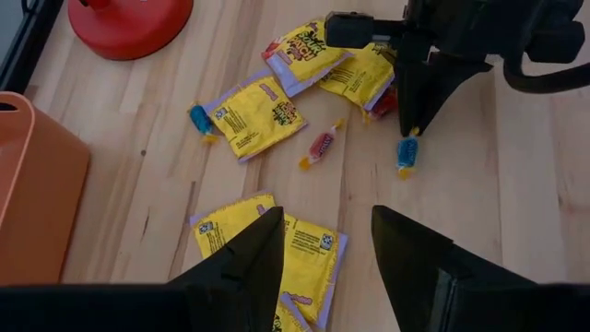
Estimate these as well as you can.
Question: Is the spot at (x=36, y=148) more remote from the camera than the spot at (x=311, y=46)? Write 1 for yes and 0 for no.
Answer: 0

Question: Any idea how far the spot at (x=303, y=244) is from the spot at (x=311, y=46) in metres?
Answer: A string stretched from the spot at (x=303, y=244) to the spot at (x=311, y=46) would measure 0.199 metres.

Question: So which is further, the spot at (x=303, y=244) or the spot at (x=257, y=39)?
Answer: Of the spot at (x=303, y=244) and the spot at (x=257, y=39), the more remote from the camera is the spot at (x=257, y=39).

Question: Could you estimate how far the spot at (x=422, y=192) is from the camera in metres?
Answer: Measured from the camera, the spot at (x=422, y=192) is 0.269 metres away.

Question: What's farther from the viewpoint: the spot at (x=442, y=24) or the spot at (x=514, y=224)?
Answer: Between the spot at (x=442, y=24) and the spot at (x=514, y=224), the object deeper in the scene is the spot at (x=514, y=224).

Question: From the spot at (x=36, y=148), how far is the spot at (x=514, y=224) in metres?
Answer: The vector from the spot at (x=36, y=148) to the spot at (x=514, y=224) has a length of 0.409 metres.

